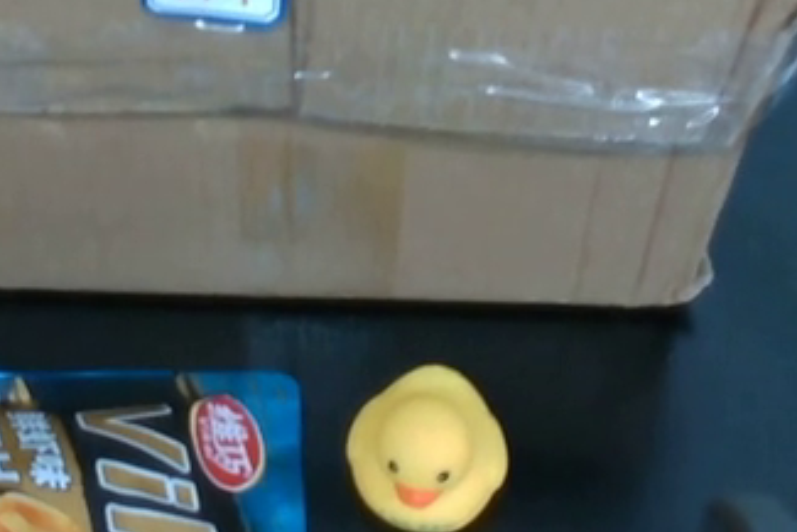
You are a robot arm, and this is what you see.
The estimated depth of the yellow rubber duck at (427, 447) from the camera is 0.426 meters.
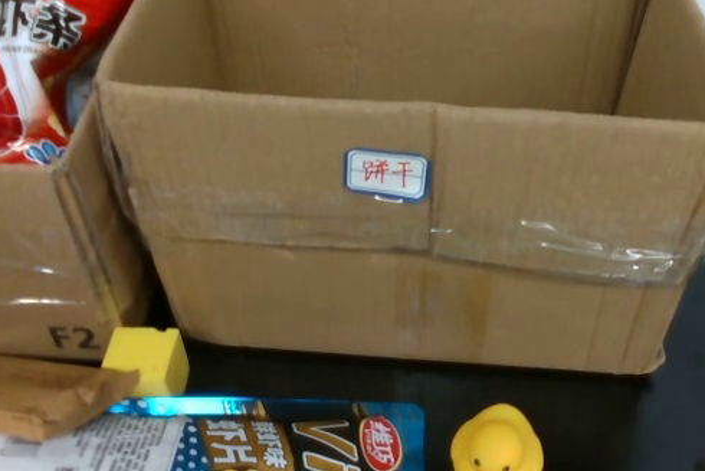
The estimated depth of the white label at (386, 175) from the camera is 0.392 meters.
